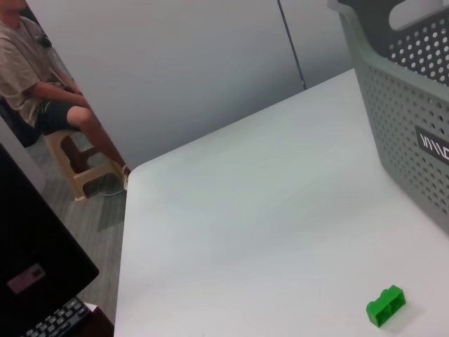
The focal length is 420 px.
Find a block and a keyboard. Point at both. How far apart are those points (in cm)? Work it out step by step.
Block: pixel (386, 306), depth ~ 33.0 cm
Keyboard: pixel (59, 319), depth ~ 76.8 cm
Difference across the image ~ 45.3 cm
Depth difference = 76.8 - 33.0 = 43.8 cm
Distance = sqrt(difference across the image**2 + depth difference**2) = sqrt(45.3**2 + 43.8**2) = 63.0 cm
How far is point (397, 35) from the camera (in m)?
0.453
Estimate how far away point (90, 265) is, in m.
0.707
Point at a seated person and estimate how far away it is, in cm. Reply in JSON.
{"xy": [36, 78], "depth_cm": 209.6}
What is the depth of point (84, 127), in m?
2.156
